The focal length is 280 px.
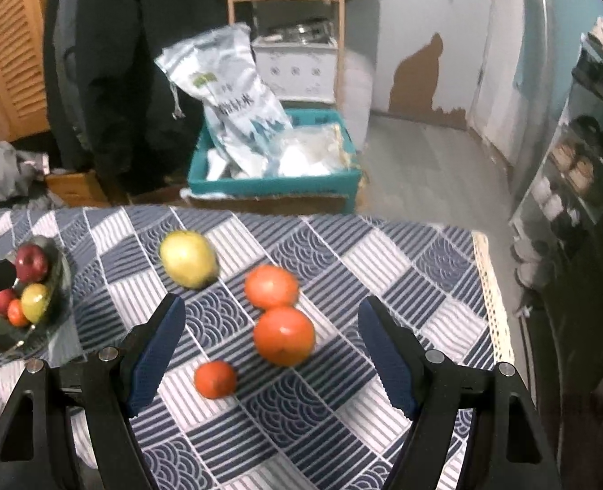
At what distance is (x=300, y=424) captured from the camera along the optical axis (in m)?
0.25

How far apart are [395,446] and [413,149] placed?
1.35m

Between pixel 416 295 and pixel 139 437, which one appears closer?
pixel 139 437

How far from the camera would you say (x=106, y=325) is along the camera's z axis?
285 mm

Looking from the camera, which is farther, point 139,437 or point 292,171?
point 292,171

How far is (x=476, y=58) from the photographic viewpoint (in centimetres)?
110.3

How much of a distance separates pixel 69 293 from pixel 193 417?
27.1 cm

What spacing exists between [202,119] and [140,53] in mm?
233

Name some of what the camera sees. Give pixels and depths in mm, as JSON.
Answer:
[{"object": "checked tablecloth", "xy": [371, 261], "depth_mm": 381}, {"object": "pear", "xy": [188, 258], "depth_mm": 314}]

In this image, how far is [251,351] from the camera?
0.31 meters

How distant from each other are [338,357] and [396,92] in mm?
1559

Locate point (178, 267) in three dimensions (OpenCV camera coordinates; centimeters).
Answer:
(-14.8, 2.9, 31.2)

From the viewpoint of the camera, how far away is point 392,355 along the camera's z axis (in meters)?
0.08

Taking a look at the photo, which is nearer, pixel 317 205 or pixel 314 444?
pixel 314 444

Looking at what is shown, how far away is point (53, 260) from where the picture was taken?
349mm

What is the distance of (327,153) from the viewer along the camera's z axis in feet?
1.78

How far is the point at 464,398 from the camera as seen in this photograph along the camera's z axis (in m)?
0.07

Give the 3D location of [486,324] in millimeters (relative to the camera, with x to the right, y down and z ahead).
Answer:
(252, 109, 302)
